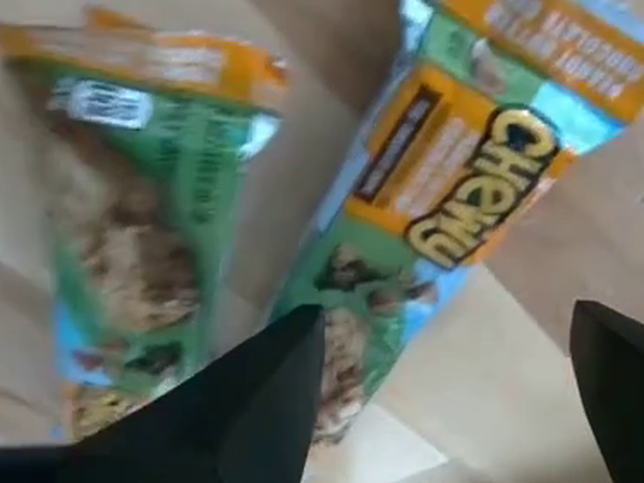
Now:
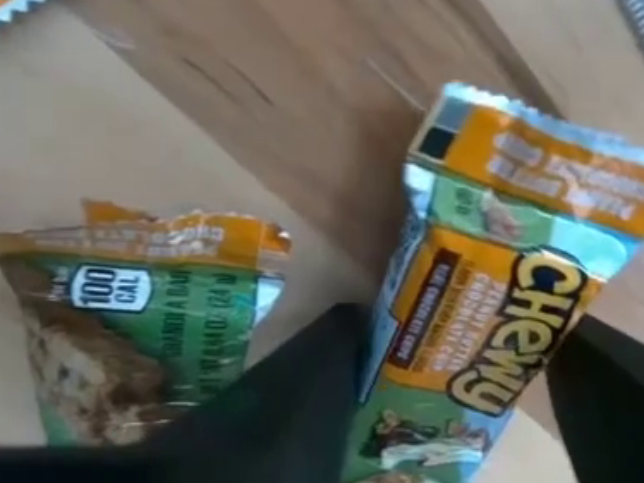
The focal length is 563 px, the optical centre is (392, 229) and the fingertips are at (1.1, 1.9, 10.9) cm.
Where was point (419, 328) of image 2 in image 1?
[389, 163]
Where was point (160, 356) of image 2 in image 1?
[156, 178]
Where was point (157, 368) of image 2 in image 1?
[153, 191]
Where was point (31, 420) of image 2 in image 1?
[31, 229]
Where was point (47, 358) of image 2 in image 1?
[50, 168]
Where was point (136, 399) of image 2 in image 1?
[134, 220]
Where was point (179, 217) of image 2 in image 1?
[180, 34]
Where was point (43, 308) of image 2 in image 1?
[47, 115]
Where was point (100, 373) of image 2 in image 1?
[100, 190]
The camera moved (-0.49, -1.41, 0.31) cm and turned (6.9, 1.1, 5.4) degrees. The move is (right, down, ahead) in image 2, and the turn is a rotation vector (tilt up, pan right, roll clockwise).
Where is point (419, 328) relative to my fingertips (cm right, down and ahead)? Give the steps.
Match in image 1: (389, 163)
Lens distortion: small
Corrected for the turn = (389, 163) rotated by (-6.9, -1.1, -5.4) degrees = (375, 232)
Shift in y = 232 - 328 = -96 px
Pixels from centre = 232 - 229 = 3 px
Depth = (focal length × move down - pixels from centre × move ahead) / shift = (563 × (-1.41) - 3 × 0.31) / (-96) = (-793.83 - 0.93) / (-96) = -794.76 / (-96) = 8.3 cm
Right of the camera = (x - centre x) × depth / focal length = (419 - 392) × 8.3 / 563 = 0.4 cm
Down from the camera = (y - centre y) × depth / focal length = (328 - 229) × 8.3 / 563 = 1.5 cm
Offset = (right, down, depth) - fingertips = (0.4, 1.5, 8.3) - (1.1, 1.9, 10.9) = (-0.7, -0.4, -2.6) cm
If I closed now, would that point be between the fingertips? maybe
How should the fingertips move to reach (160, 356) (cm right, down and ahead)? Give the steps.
Match in image 1: (156, 178)
Lens distortion: small
Corrected for the turn = (156, 178) rotated by (-6.9, -1.1, -5.4) degrees = (143, 269)
Shift in y = 269 - 356 = -87 px
Pixels from centre = 269 - 229 = 40 px
Depth = (focal length × move down - pixels from centre × move ahead) / shift = (563 × (-1.41) - 40 × 0.31) / (-87) = (-793.83 - 12.4) / (-87) = -806.23 / (-87) = 9.3 cm
Right of the camera = (x - centre x) × depth / focal length = (160 - 392) × 9.3 / 563 = -3.8 cm
Down from the camera = (y - centre y) × depth / focal length = (356 - 229) × 9.3 / 563 = 2.1 cm
Offset = (right, down, depth) - fingertips = (-3.8, 2.1, 9.3) - (1.1, 1.9, 10.9) = (-4.9, 0.2, -1.6) cm
If I closed now, would that point be between the fingertips? maybe
